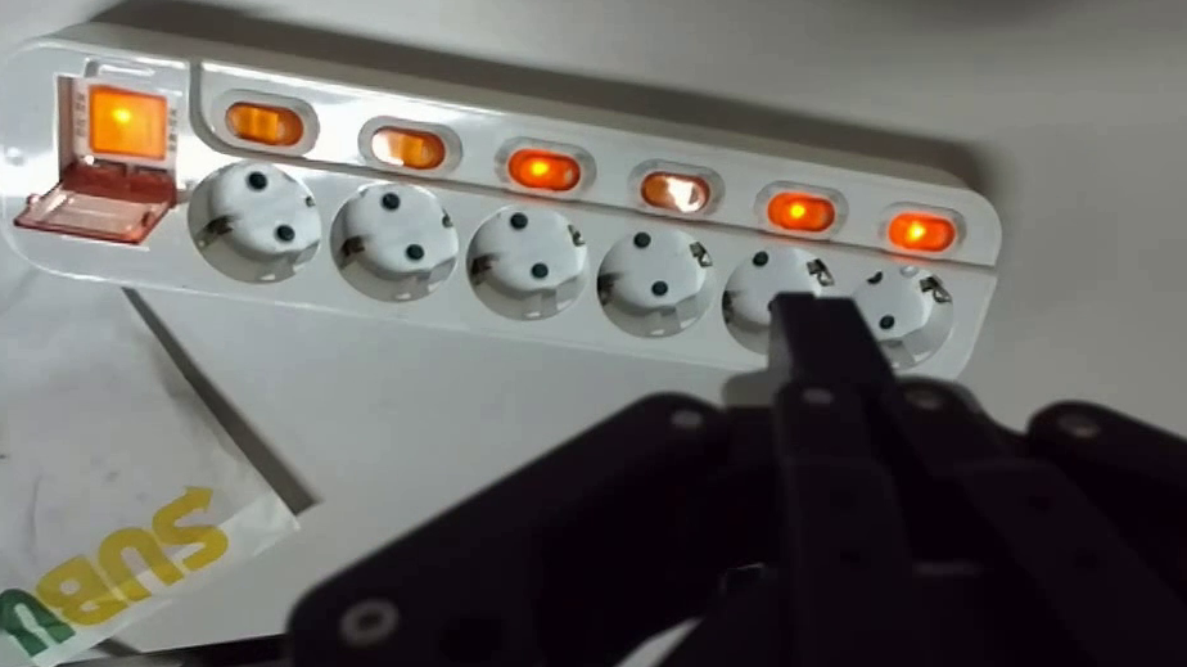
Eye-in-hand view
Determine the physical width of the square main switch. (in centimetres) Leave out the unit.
2.3

